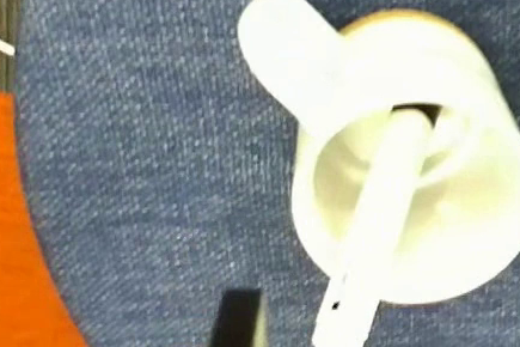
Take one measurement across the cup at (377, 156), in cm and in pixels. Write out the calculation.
Actual size ~ 8.0 cm
Opposite edges: (292, 178), (515, 123)
Size in the image = sqrt((515 - 292)**2 + (178 - 123)**2) = 230 px
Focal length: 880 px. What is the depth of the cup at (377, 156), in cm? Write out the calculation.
Depth = focal length * actual size / size in the image = 880 * 8.0 / 230 = 30.6 cm
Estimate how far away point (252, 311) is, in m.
0.143
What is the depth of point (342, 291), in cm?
31.2
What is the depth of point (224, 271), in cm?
47.2
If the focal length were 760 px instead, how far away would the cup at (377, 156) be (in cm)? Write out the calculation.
Depth = focal length * actual size / size in the image = 760 * 8.0 / 230 = 26.4 cm
